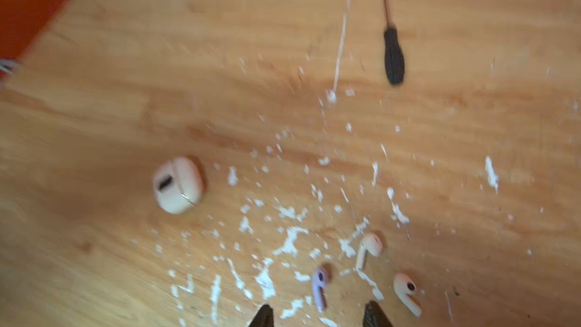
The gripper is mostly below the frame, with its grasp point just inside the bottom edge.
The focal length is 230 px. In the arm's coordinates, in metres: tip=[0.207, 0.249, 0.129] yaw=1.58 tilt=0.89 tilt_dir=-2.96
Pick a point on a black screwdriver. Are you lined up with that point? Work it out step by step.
Black screwdriver: pixel (393, 55)
Where the gripper would land if lowered straight down: (346, 299)
Gap right in the picture ~ 0.066 m
Gap up in the picture ~ 0.231 m
Picture right, in the arm's axes = (cos(yaw), sin(yaw)) = (cos(1.58), sin(1.58)) = (-0.009, 1.000)
Picture up, in the arm's axes = (-sin(yaw), cos(yaw)) = (-1.000, -0.009)
Move = gap right * picture right + gap up * picture up = 0.066 * (-0.009, 1.000) + 0.231 * (-1.000, -0.009) = (-0.232, 0.064) m
Target = tip + move = (0.207, 0.249) + (-0.232, 0.064) = (-0.025, 0.313) m
Distance to move = sqrt((-0.232)**2 + 0.064**2) = 0.241 m
Lined up (within 0.02 m)? 0.241 >= 0.02, so no
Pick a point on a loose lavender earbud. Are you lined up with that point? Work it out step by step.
Loose lavender earbud: pixel (319, 287)
Where the gripper would land if lowered straight down: (346, 299)
Gap right in the picture ~ -0.022 m
Gap up in the picture ~ 0.009 m
Picture right, in the arm's axes = (cos(yaw), sin(yaw)) = (cos(1.58), sin(1.58)) = (-0.009, 1.000)
Picture up, in the arm's axes = (-sin(yaw), cos(yaw)) = (-1.000, -0.009)
Move = gap right * picture right + gap up * picture up = -0.022 * (-0.009, 1.000) + 0.009 * (-1.000, -0.009) = (-0.009, -0.022) m
Target = tip + move = (0.207, 0.249) + (-0.009, -0.022) = (0.198, 0.227) m
Distance to move = sqrt((-0.009)**2 + (-0.022)**2) = 0.024 m
Lined up (within 0.02 m)? 0.024 >= 0.02, so no
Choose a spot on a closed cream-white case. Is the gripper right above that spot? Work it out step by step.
Closed cream-white case: pixel (178, 184)
Where the gripper would land if lowered straight down: (346, 299)
Gap right in the picture ~ -0.161 m
Gap up in the picture ~ 0.099 m
Picture right, in the arm's axes = (cos(yaw), sin(yaw)) = (cos(1.58), sin(1.58)) = (-0.009, 1.000)
Picture up, in the arm's axes = (-sin(yaw), cos(yaw)) = (-1.000, -0.009)
Move = gap right * picture right + gap up * picture up = -0.161 * (-0.009, 1.000) + 0.099 * (-1.000, -0.009) = (-0.098, -0.162) m
Target = tip + move = (0.207, 0.249) + (-0.098, -0.162) = (0.109, 0.087) m
Distance to move = sqrt((-0.098)**2 + (-0.162)**2) = 0.189 m
Lined up (within 0.02 m)? 0.189 >= 0.02, so no
